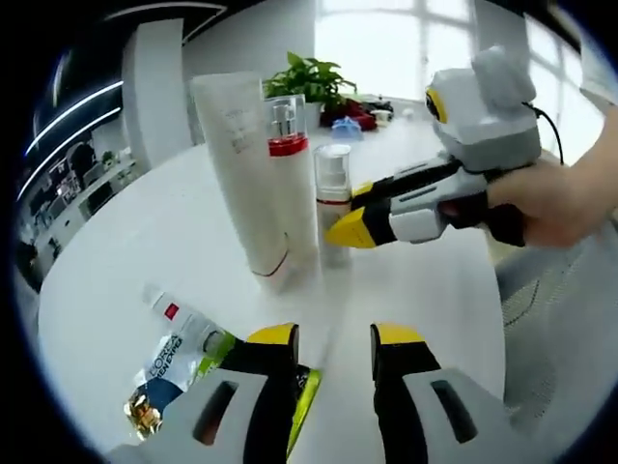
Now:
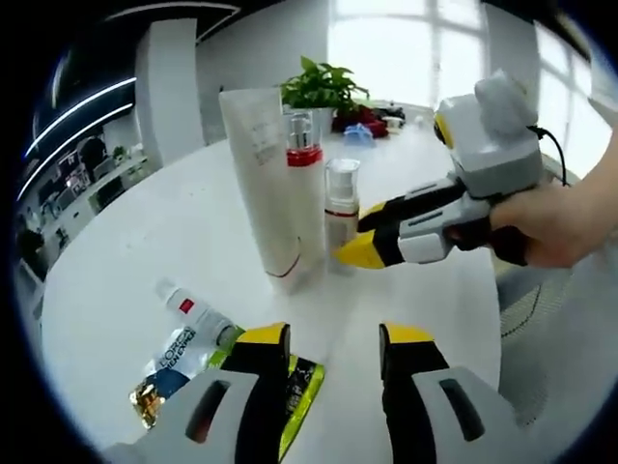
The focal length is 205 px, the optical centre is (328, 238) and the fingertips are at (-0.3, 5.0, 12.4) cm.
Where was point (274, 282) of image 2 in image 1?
[262, 282]
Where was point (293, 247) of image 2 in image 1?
[279, 243]
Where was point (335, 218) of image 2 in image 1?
[327, 207]
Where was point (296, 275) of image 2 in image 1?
[285, 273]
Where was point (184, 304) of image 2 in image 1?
[169, 309]
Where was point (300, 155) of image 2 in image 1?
[284, 143]
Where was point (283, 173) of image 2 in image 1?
[265, 163]
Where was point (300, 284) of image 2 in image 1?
[289, 283]
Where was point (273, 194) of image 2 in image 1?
[255, 185]
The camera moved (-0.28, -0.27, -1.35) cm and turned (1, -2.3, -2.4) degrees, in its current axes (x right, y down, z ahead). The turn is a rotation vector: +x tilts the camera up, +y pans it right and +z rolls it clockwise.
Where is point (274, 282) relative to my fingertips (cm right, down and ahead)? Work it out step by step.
Match in image 1: (262, 282)
Lens distortion: small
With the camera's turn undone = (262, 282) rotated by (-1, 2.3, 2.4) degrees = (269, 283)
Shift in x = 269 - 274 = -5 px, too small to triangulate
Estimated depth: about 19.1 cm
Right of the camera: about -5.3 cm
Down from the camera: about 4.3 cm
From the fingertips = (right, down, depth) - fingertips = (-5.3, 4.3, 19.1) - (-0.3, 5.0, 12.4) = (-5.0, -0.7, 6.7) cm
Is that point where the fingertips would close? no
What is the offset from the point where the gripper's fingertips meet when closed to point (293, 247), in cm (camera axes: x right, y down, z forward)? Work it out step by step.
Match in image 1: (279, 243)
Lens distortion: small
With the camera's turn undone = (279, 243) rotated by (-1, 2.3, 2.4) degrees = (287, 245)
Shift in x = 287 - 293 = -6 px, too small to triangulate
Estimated depth: about 18.5 cm
Right of the camera: about -3.3 cm
Down from the camera: about 0.9 cm
From the fingertips = (right, down, depth) - fingertips = (-3.3, 0.9, 18.5) - (-0.3, 5.0, 12.4) = (-3.0, -4.1, 6.1) cm
Is that point where the fingertips would close? no
